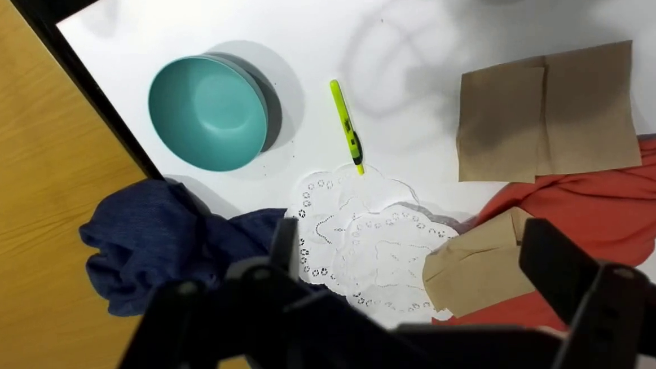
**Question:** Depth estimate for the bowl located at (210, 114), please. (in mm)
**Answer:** 642 millimetres

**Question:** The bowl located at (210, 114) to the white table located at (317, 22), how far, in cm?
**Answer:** 21.7 centimetres

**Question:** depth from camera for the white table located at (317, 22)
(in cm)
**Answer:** 56.0 centimetres

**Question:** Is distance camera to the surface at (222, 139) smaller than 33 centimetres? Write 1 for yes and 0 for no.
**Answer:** 0

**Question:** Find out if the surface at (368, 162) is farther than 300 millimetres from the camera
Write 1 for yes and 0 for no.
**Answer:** 1

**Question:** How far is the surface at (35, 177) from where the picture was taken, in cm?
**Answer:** 71.2 centimetres

